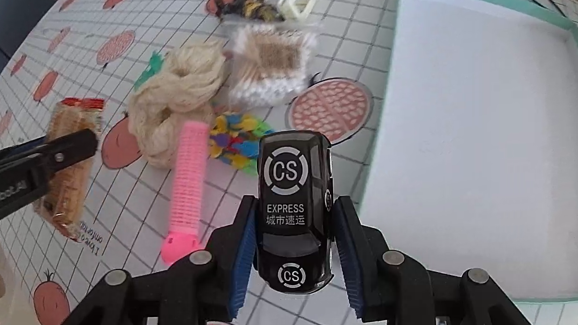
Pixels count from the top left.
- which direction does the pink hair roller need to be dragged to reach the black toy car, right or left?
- right
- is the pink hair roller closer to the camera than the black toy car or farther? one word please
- farther
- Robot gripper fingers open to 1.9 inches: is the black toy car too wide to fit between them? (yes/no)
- no
